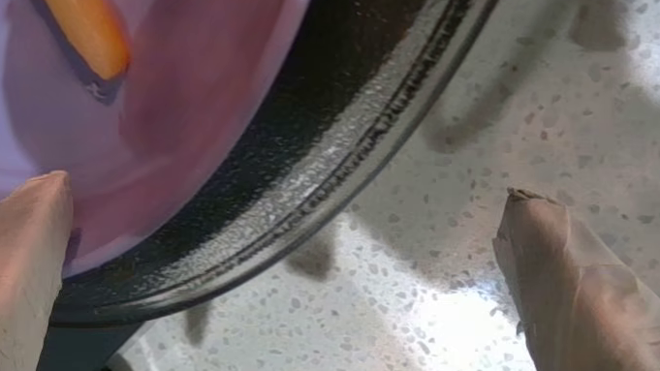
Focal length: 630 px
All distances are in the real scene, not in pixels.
The distance of the point at 213,246 from the point at 323,246 is about 7.7 cm.
The distance of the point at 653,258 from the point at 451,144 is about 6.0 cm.
The distance of the point at 222,369 from the point at 613,130 is about 15.7 cm.
In this image, the point at 653,258 is behind the point at 75,158 by roughly 3.2 cm.
The camera depth at the point at 222,369 is 24.0 cm.
Of the point at 613,130 and the point at 213,246, the one farther from the camera is the point at 613,130.
